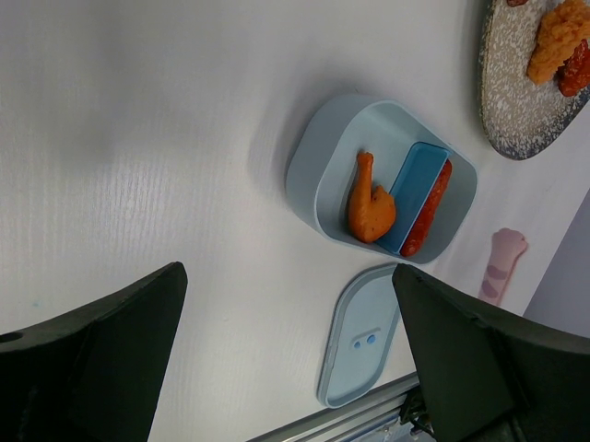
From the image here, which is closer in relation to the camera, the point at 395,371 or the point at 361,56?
the point at 361,56

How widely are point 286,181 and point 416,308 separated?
0.149m

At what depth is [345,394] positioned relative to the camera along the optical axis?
0.431m

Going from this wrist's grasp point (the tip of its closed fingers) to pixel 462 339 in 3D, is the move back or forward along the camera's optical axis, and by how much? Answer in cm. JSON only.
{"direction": "back", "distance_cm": 5.8}

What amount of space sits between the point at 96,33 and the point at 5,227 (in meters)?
0.104

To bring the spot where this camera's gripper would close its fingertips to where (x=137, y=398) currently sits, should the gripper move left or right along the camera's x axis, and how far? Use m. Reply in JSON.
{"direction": "left", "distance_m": 0.043}

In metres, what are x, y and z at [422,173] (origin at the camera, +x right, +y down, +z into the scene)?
(0.107, -0.043, 0.304)

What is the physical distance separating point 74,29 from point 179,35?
4.7cm

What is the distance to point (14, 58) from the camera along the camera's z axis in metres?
0.152

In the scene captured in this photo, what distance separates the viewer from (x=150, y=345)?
11.0cm

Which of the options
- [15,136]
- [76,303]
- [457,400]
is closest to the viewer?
[457,400]

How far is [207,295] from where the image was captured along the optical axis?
261 millimetres

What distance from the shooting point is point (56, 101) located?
0.544ft

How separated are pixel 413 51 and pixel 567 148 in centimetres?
37.4

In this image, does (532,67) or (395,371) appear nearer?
(532,67)

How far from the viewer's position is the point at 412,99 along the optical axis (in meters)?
0.294

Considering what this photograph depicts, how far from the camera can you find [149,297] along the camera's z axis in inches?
4.29

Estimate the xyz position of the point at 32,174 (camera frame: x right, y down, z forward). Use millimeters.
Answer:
(-128, -24, 172)

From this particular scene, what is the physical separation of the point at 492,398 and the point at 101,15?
0.674 ft

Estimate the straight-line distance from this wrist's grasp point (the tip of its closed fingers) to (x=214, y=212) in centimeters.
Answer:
10.5

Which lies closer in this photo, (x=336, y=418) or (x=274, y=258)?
(x=274, y=258)

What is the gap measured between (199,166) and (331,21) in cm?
12.3

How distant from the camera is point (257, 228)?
0.261 m

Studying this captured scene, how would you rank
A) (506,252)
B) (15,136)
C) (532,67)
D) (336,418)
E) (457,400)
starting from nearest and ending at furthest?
(457,400) < (15,136) < (532,67) < (336,418) < (506,252)

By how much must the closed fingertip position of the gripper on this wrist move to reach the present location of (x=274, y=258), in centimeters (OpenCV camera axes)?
(-1.5, 0.7, 13.3)

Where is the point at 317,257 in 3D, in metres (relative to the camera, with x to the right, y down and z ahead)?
(0.018, 0.028, 0.309)

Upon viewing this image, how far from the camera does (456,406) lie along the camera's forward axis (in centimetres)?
9.4
